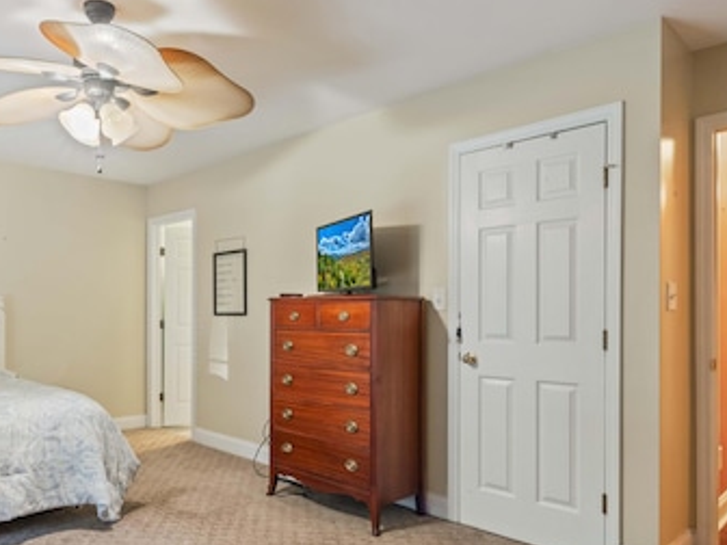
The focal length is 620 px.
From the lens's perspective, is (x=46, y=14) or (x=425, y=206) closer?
(x=46, y=14)

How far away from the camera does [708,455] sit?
3.13 metres

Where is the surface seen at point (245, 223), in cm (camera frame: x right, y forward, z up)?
(-93, 470, 37)

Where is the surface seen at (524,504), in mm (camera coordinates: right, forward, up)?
(765, 3136, -1150)

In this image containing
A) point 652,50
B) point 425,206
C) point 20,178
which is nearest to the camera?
point 652,50

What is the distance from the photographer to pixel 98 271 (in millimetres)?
5318

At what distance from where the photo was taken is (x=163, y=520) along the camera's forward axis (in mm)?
3132

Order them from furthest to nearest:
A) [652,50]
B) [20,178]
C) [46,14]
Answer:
[20,178] → [652,50] → [46,14]

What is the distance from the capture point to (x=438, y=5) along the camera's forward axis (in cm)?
264

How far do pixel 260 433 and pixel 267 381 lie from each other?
403mm

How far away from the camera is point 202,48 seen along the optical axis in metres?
2.84

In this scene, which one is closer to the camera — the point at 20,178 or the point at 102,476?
the point at 102,476

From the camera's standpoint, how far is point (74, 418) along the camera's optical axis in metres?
2.99

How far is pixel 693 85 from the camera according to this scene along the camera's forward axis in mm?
3228

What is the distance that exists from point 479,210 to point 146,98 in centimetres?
176

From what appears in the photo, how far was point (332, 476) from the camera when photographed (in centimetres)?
335

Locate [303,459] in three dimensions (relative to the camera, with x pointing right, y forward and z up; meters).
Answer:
(-0.36, 3.52, -1.09)

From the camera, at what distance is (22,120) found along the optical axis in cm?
271

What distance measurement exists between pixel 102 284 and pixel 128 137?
286 centimetres

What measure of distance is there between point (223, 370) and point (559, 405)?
9.06ft

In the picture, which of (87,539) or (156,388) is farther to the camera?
(156,388)

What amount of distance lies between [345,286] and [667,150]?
1.68m

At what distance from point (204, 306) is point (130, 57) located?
3194mm
